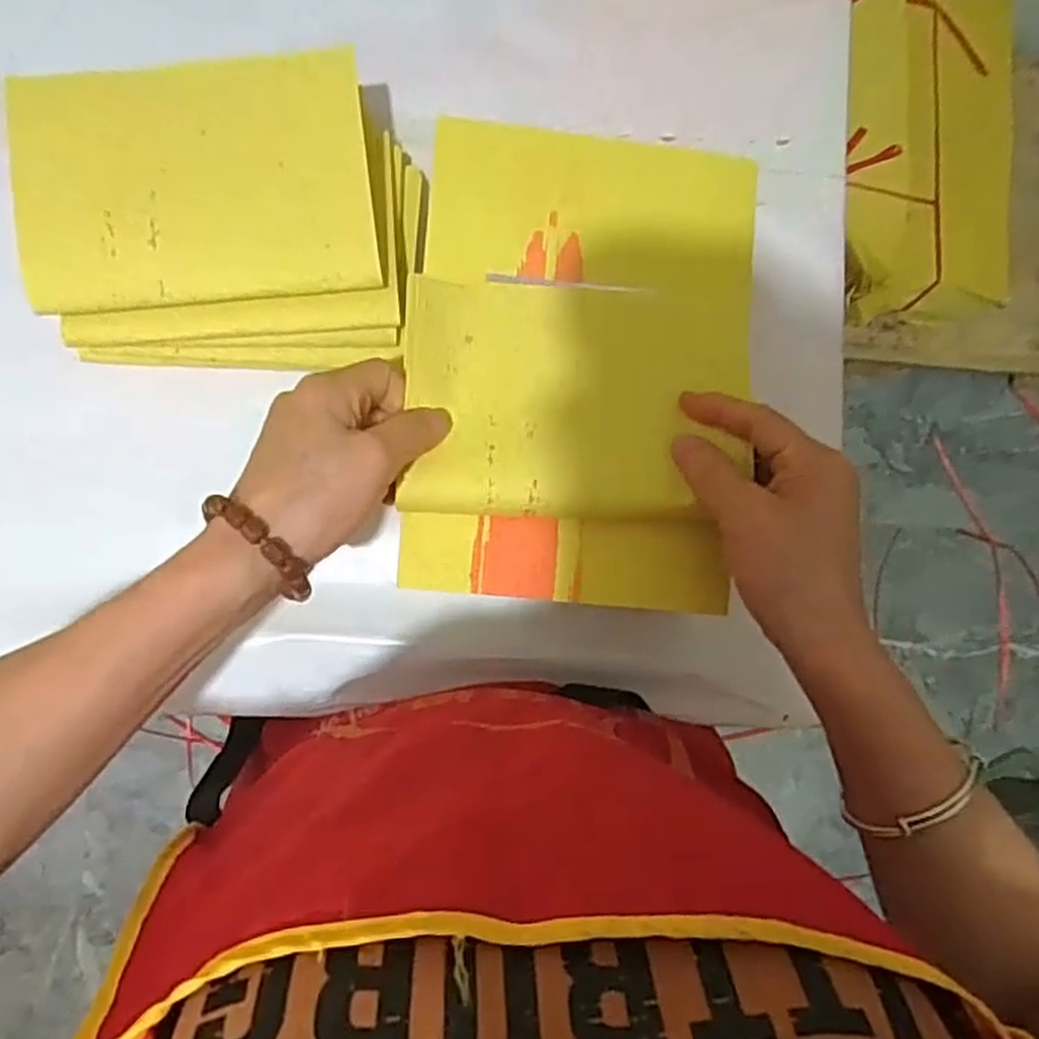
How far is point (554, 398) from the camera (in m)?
0.364
